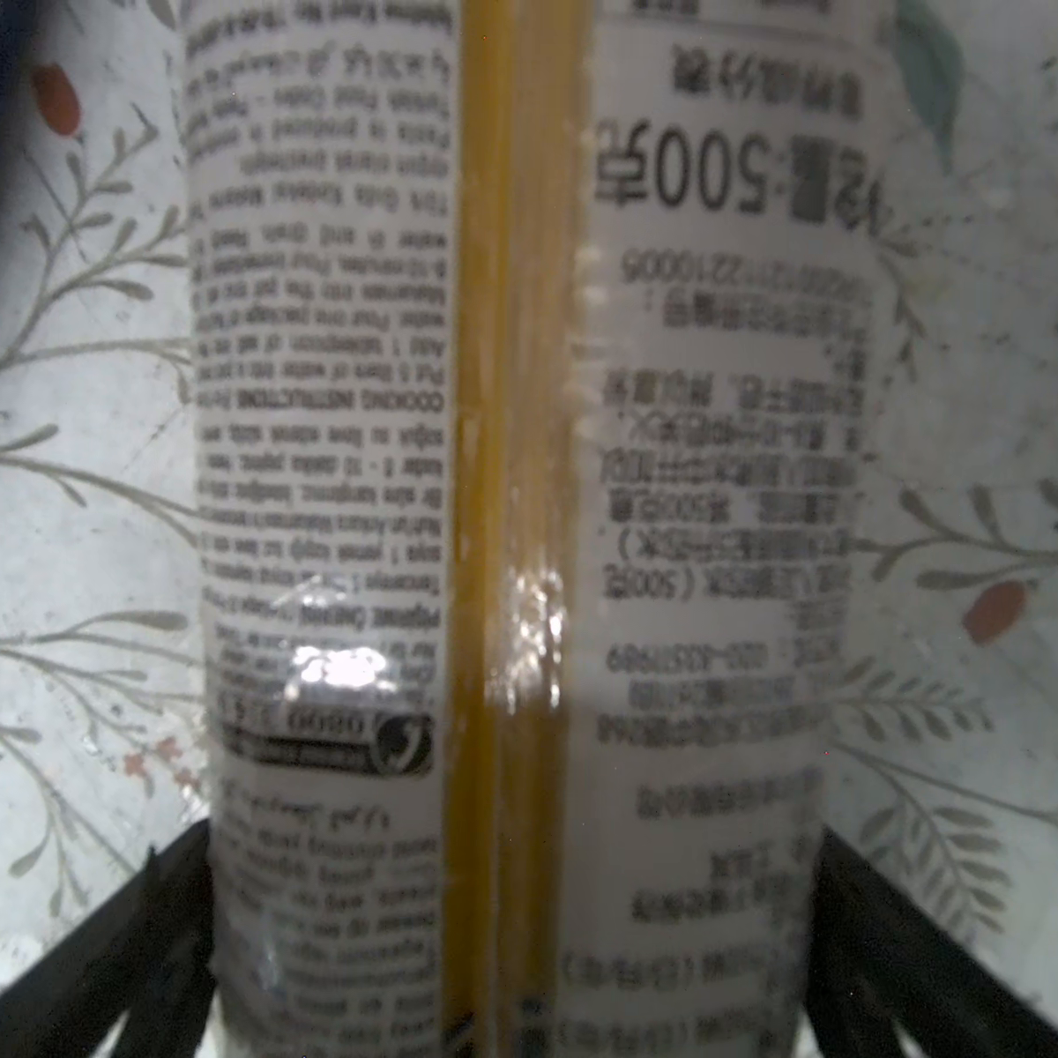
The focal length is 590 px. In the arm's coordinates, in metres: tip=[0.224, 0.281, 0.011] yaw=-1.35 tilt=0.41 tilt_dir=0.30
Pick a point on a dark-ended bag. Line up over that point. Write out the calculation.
Dark-ended bag: pixel (517, 458)
Spot straight below the gripper: (503, 854)
Error right in the picture ≈ 0.003 m
Error up in the picture ≈ 0.058 m
Picture right, in the arm's axes = (cos(yaw), sin(yaw)) = (cos(-1.35), sin(-1.35)) = (0.219, -0.976)
Picture up, in the arm's axes = (-sin(yaw), cos(yaw)) = (0.976, 0.219)
Move = error right * picture right + error up * picture up = 0.003 * (0.219, -0.976) + 0.058 * (0.976, 0.219) = (0.057, 0.010) m
New position = tip + move = (0.224, 0.281) + (0.057, 0.010) = (0.281, 0.291) m
Distance to move = sqrt(0.057^2 + 0.010^2) = 0.058 m
Lined up already (within 0.02 m)? 0.058 >= 0.02, so no
